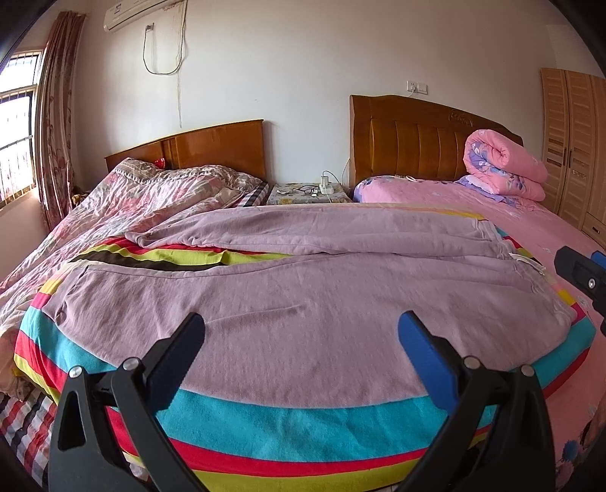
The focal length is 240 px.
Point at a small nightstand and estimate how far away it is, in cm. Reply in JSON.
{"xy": [306, 193], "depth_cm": 142.5}
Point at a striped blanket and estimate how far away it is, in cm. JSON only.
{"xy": [303, 420], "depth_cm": 16.6}
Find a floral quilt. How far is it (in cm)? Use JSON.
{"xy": [125, 204], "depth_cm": 119.4}
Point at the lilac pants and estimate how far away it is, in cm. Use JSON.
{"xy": [303, 302], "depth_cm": 28.9}
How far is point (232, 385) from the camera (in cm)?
19.0
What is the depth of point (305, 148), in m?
1.551
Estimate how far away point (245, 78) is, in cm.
128.8
